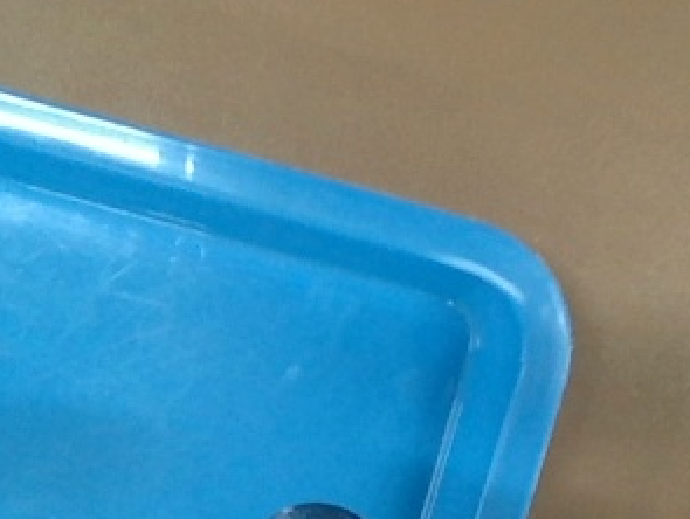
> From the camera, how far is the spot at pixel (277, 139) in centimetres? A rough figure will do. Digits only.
29
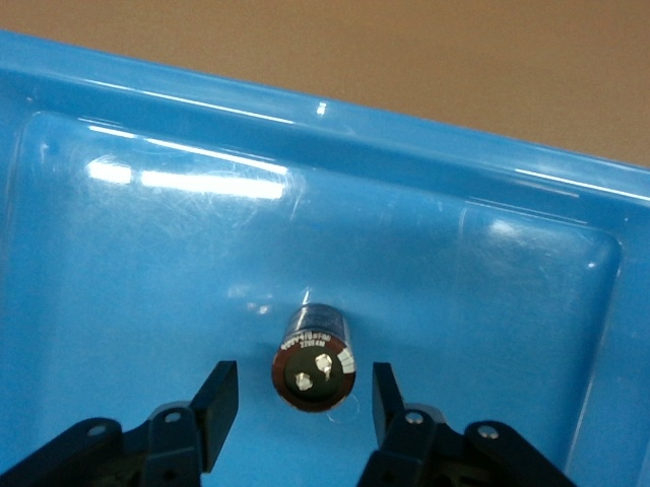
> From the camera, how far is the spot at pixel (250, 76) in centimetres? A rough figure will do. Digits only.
18
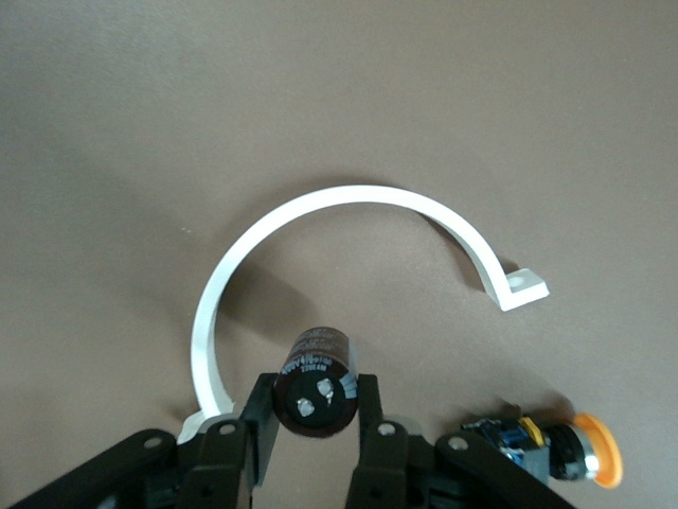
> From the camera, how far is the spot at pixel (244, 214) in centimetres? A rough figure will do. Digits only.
20
